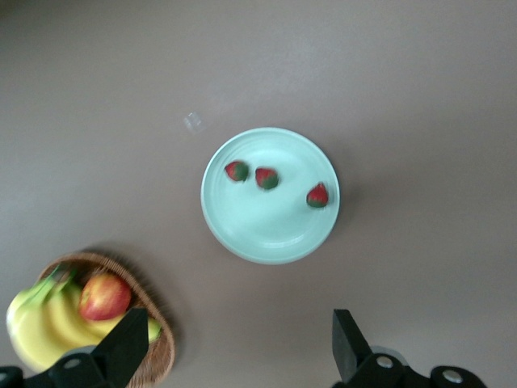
Which of the red strawberry seen at (318,196) or the pale mint-green plate seen at (270,226) would throw a shadow covering more area if both stood equally far from a single light? the pale mint-green plate
If a claw at its widest opening fit the red strawberry seen at (318,196) with no room to spare, could it pick up the pale mint-green plate seen at (270,226)? no
